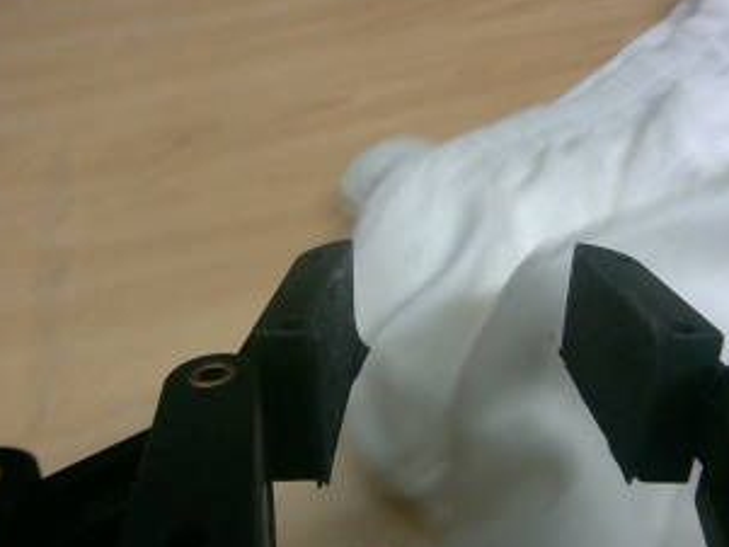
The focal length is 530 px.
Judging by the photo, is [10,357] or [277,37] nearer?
[10,357]

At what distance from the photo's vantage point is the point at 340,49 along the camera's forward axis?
32.1cm

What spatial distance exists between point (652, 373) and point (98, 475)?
76 millimetres

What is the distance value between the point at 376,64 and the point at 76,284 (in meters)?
0.197

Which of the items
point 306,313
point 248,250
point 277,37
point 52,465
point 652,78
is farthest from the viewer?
point 277,37

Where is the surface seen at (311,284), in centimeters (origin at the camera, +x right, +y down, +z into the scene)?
(-0.9, 0.2, 9.2)

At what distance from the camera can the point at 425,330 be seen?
20.1cm

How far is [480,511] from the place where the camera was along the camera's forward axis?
0.169 metres

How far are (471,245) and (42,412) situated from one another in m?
0.176

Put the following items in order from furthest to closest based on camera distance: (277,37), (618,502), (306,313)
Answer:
(277,37)
(618,502)
(306,313)

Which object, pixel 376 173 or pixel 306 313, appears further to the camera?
pixel 376 173

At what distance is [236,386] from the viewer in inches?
2.80

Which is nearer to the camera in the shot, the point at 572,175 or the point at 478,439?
the point at 478,439

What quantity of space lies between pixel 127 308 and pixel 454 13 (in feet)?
0.865

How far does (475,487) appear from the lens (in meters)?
0.172

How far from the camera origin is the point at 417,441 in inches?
7.25

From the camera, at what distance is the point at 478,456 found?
17.5 centimetres

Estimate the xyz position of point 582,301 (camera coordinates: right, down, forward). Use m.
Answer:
(0.042, 0.005, 0.098)

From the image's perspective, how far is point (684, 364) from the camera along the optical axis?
0.070m

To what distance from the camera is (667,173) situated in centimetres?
24.2

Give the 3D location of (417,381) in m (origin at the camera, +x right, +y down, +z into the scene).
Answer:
(0.020, 0.040, 0.193)

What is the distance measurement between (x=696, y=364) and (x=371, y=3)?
13.42 inches

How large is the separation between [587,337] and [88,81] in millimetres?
329
